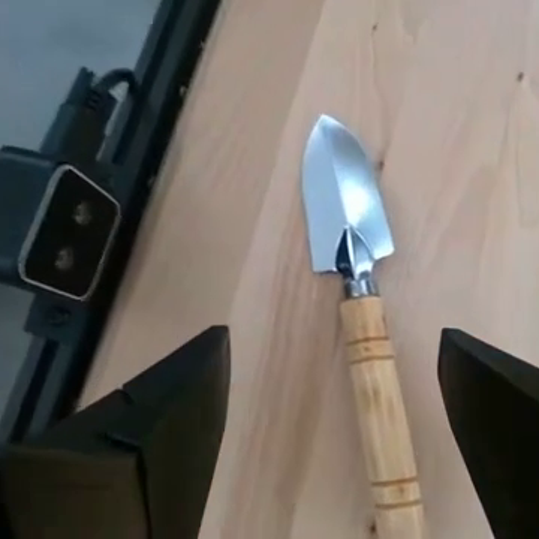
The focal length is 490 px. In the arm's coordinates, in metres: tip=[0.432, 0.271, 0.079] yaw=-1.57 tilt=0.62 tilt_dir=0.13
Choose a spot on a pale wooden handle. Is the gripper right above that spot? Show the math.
Pale wooden handle: at (384, 427)
Going straight down, the gripper lands at: (341, 368)
Error right in the image ≈ 0.015 m
Error up in the image ≈ -0.022 m
Image right, in the arm's axes = (cos(yaw), sin(yaw)) = (cos(-1.57), sin(-1.57)) = (0.001, -1.000)
Image up, in the arm's axes = (-sin(yaw), cos(yaw)) = (1.000, 0.001)
Move = error right × image right + error up × image up = 0.015 × (0.001, -1.000) + (-0.022) × (1.000, 0.001) = (-0.022, -0.015) m
New position = tip + move = (0.432, 0.271) + (-0.022, -0.015) = (0.410, 0.256) m
Length of the move = √((-0.022)² + (-0.015)²) = 0.027 m
Lined up (within 0.02 m)? 0.027 ≥ 0.02, so no
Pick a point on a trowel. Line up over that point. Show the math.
Trowel: at (348, 226)
Going straight down, the gripper lands at: (341, 368)
Error right in the image ≈ 0.004 m
Error up in the image ≈ 0.054 m
Image right, in the arm's axes = (cos(yaw), sin(yaw)) = (cos(-1.57), sin(-1.57)) = (0.001, -1.000)
Image up, in the arm's axes = (-sin(yaw), cos(yaw)) = (1.000, 0.001)
Move = error right × image right + error up × image up = 0.004 × (0.001, -1.000) + 0.054 × (1.000, 0.001) = (0.054, -0.004) m
New position = tip + move = (0.432, 0.271) + (0.054, -0.004) = (0.486, 0.267) m
Length of the move = √(0.054² + (-0.004)²) = 0.054 m
Lined up before moving (within 0.02 m)? 0.054 ≥ 0.02, so no
